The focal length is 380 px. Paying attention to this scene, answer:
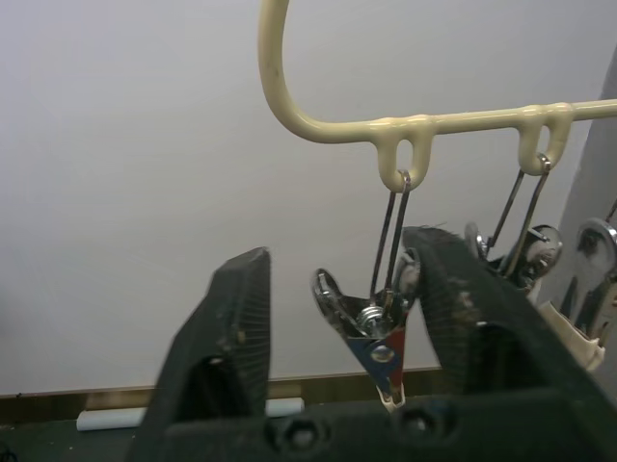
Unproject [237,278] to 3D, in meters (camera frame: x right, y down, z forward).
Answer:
(-0.017, 0.011, 0.085)

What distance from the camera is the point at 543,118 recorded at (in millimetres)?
141

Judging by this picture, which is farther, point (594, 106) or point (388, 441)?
point (594, 106)

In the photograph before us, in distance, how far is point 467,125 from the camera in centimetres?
12.4

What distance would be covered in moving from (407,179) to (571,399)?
0.074 metres

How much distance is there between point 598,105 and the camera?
0.477 feet

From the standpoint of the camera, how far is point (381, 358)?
0.364 feet

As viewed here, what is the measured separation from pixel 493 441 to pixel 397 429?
13 mm

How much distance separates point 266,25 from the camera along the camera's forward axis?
113mm

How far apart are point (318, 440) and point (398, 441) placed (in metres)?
0.011

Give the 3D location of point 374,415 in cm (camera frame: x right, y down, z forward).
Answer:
(0.9, 2.9, 5.8)

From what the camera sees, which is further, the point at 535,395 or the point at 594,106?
the point at 594,106

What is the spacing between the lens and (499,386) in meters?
0.073

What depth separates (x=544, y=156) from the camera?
15.3cm

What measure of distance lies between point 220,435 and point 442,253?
2.37 inches

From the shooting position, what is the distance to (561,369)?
67 mm

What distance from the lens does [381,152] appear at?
11.9 cm

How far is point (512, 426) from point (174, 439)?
51 mm

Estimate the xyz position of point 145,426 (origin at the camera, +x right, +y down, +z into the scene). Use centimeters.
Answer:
(-3.0, 3.6, 6.7)
